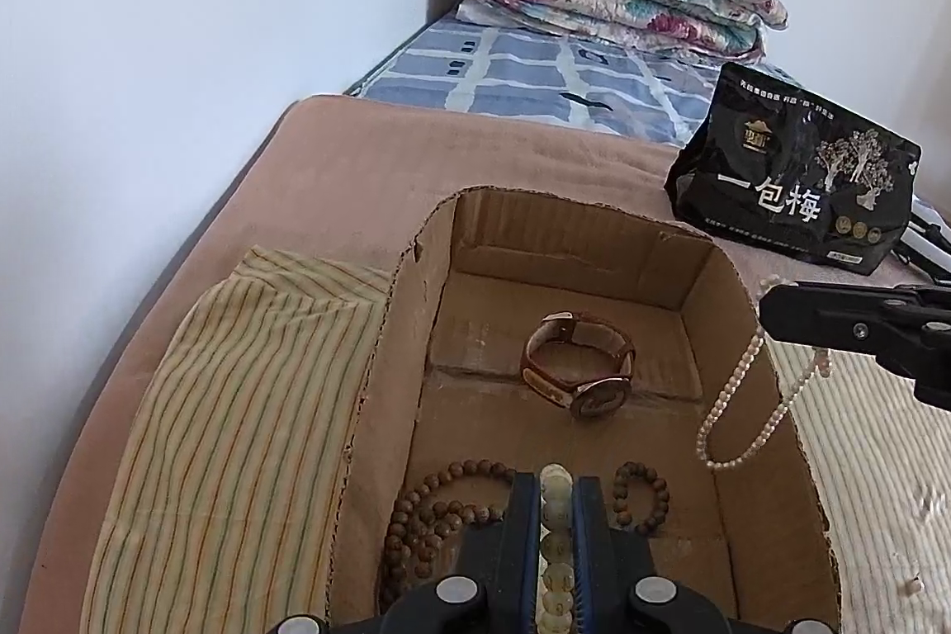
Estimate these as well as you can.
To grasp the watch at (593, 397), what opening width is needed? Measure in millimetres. 59 millimetres.
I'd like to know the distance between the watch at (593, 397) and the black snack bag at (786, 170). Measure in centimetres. 29.4 centimetres.
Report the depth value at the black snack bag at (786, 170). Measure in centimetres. 38.5 centimetres.
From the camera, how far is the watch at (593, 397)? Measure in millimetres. 245 millimetres.
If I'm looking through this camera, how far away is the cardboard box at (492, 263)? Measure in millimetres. 307 millimetres.
